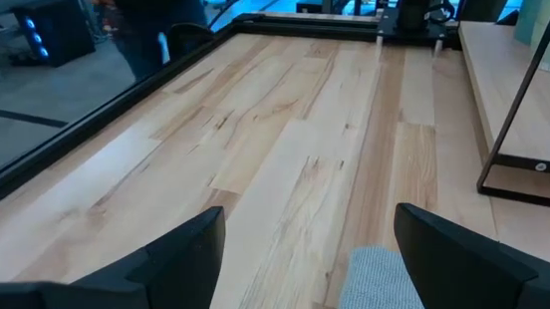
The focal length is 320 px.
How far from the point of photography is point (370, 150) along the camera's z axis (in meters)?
0.35

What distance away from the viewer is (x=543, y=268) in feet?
0.20

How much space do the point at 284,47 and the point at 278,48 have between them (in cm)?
1.2

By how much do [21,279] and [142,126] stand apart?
219 millimetres

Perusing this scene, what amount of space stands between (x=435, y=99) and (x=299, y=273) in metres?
0.33

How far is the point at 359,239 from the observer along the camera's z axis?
25.6 cm

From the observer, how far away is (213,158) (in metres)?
0.35

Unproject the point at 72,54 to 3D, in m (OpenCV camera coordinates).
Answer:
(-1.900, -0.937, 3.038)

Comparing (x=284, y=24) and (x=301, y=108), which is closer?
(x=301, y=108)

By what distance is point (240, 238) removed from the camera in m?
0.26

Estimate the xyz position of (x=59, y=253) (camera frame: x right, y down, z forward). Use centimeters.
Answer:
(-17.4, 8.0, 25.7)

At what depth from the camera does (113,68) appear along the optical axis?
2.83 metres

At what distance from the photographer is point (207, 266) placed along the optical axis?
8.8 cm

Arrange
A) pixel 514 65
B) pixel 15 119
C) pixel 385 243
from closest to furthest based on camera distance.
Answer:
pixel 385 243, pixel 514 65, pixel 15 119

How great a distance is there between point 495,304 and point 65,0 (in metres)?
3.69

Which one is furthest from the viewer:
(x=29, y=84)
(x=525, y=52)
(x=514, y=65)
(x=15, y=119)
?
(x=29, y=84)

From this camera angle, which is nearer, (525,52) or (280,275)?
(280,275)

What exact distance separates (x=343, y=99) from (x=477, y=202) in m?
0.22

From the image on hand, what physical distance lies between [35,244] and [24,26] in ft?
11.06

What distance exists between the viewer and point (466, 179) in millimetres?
308

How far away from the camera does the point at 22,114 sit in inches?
87.17

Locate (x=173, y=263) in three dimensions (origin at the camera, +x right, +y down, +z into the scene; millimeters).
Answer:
(-21, 23, 67)

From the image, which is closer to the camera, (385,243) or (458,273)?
(458,273)
